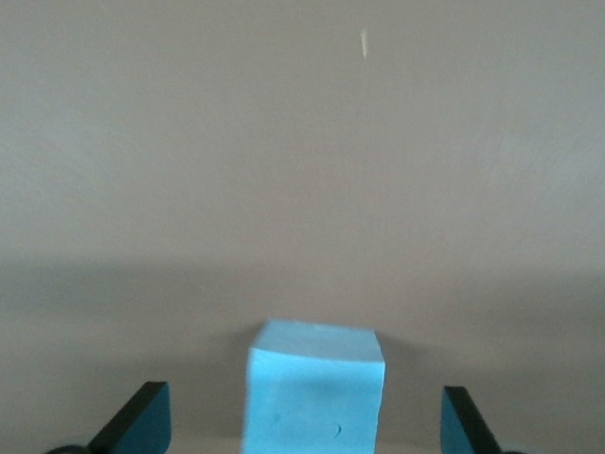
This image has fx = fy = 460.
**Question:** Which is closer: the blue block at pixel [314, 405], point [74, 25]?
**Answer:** the blue block at pixel [314, 405]

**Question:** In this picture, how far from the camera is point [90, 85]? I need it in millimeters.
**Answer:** 246 mm

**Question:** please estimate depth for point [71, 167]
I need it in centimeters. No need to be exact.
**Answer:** 25 cm

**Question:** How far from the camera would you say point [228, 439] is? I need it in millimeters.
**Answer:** 242 mm

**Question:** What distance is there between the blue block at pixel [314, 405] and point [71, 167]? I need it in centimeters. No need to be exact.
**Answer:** 17 cm

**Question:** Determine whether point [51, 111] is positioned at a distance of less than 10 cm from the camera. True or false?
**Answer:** false

